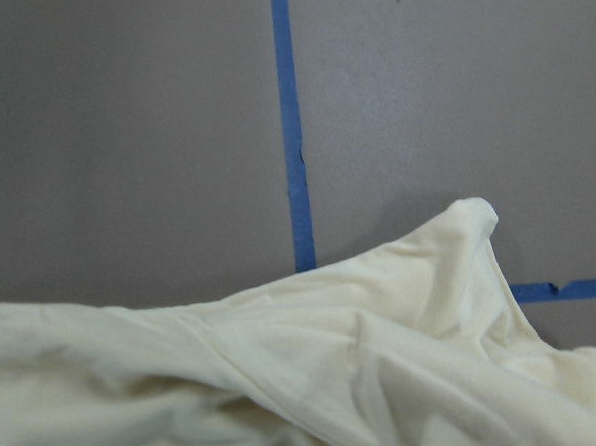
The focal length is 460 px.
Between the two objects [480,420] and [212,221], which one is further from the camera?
[212,221]

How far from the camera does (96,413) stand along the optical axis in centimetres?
19.0

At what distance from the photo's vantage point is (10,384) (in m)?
0.196

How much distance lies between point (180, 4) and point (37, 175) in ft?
0.415

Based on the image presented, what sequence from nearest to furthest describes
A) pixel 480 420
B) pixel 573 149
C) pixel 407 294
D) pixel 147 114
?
pixel 480 420 → pixel 407 294 → pixel 147 114 → pixel 573 149

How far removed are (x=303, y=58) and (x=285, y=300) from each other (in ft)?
0.462

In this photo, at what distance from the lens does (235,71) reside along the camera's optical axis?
0.856 feet

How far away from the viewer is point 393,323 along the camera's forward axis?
0.675ft

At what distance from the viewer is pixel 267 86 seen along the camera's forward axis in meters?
0.260

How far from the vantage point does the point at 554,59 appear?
0.288 m

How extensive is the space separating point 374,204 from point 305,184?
0.038 meters

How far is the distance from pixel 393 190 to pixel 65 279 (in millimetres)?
168

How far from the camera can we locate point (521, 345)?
0.739 ft

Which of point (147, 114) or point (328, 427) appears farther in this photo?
point (147, 114)

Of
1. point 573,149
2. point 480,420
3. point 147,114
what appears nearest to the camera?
point 480,420

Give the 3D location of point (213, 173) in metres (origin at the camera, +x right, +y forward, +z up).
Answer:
(-0.044, 0.241, 0.026)

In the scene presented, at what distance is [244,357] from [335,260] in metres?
0.066

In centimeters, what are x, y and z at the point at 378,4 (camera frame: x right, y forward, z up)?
(5.0, 28.6, 13.5)

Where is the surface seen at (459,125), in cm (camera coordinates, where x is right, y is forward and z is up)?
(9.3, 26.6, 5.6)

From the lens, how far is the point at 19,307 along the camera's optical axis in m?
0.207

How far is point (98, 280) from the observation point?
219 millimetres

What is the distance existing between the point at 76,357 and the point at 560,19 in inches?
13.36

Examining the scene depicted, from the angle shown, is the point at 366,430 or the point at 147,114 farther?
the point at 147,114
